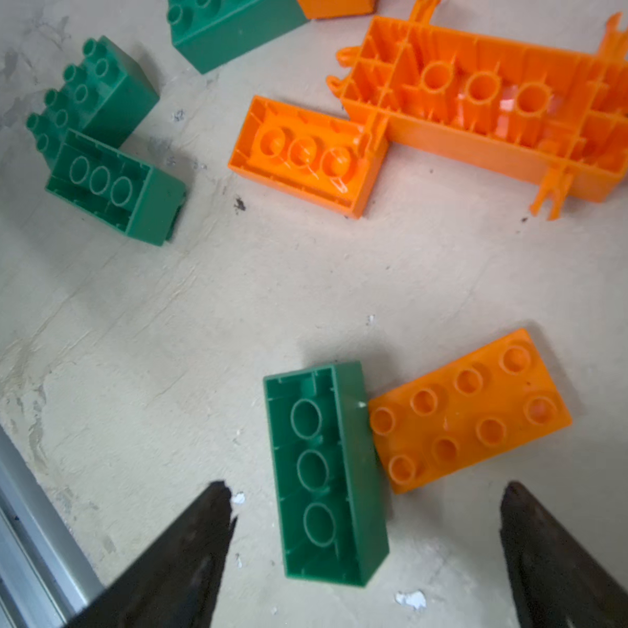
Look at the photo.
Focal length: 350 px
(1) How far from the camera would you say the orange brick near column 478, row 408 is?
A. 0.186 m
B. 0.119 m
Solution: B. 0.119 m
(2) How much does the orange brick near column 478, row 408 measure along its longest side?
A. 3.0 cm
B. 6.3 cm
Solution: B. 6.3 cm
